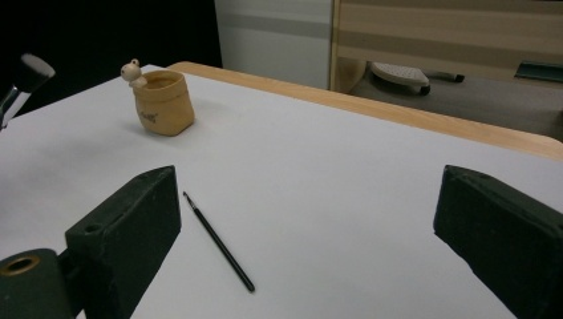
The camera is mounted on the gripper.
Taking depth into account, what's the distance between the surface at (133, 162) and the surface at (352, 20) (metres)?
1.340 m
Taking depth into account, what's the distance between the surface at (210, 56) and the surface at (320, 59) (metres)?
0.615 m
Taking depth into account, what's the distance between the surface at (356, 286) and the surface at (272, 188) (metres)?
0.141 m
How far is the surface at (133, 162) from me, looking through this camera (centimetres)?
38.8 cm
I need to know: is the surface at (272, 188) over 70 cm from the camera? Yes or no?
no
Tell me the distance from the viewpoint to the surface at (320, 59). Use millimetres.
1555 mm
